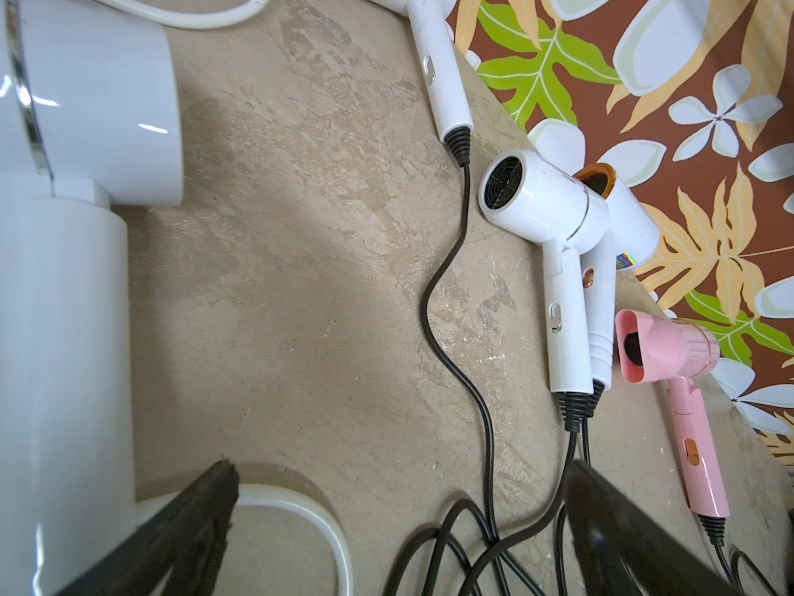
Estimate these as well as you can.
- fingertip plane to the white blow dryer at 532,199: 221 millimeters.
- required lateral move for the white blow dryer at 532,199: Right.
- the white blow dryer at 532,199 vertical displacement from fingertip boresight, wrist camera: Up: 26 millimeters.
